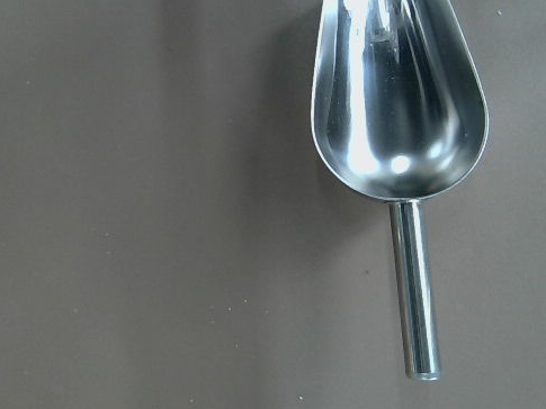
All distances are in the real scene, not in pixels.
Question: Determine the distance from the point at (82, 362) to the point at (301, 33). Round it. Reply in plain English.
Answer: The Euclidean distance from the point at (82, 362) to the point at (301, 33) measures 26 centimeters.

Question: How far is the point at (323, 273) from me, looking through this camera? Round it. Reply in plain English.
Answer: The depth of the point at (323, 273) is 33 centimeters.

Question: Tell me the distance between the camera and the point at (533, 193). Round it. Reply in plain English.
Answer: The z-distance from the camera to the point at (533, 193) is 32 centimeters.

Question: Compute the depth of the point at (82, 362) in camera coordinates. Round it. Reply in plain English.
Answer: The estimated depth of the point at (82, 362) from the camera is 35 centimeters.

Question: Work out how far the point at (301, 33) is from the camera's viewpoint. Round it. Reply in plain English.
Answer: Relative to the camera, the point at (301, 33) sits at a depth of 33 centimeters.

